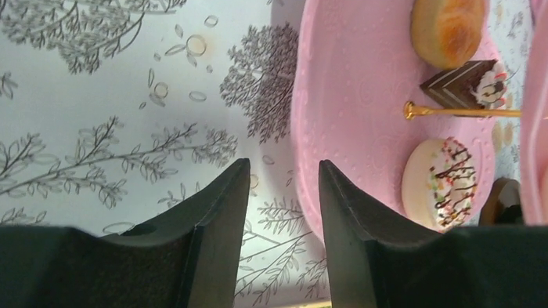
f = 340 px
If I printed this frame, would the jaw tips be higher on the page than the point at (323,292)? yes
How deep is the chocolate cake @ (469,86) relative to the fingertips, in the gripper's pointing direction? 9.5 centimeters
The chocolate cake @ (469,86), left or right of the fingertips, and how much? right by 13.2 centimeters
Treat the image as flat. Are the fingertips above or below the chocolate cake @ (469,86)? below
